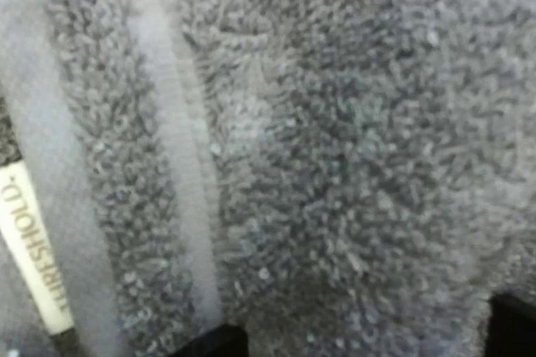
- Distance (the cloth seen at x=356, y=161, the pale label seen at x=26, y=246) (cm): 7.8
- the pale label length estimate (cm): 4.1
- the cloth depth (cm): 11.8
